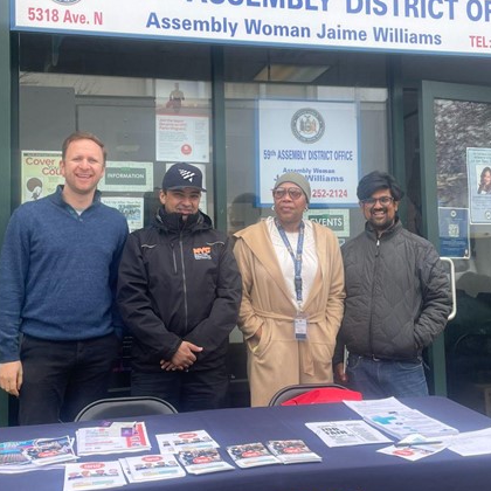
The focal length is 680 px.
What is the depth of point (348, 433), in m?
2.438
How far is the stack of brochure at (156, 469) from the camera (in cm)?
204.1
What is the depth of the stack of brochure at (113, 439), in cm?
236.7
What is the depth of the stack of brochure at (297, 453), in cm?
219.7
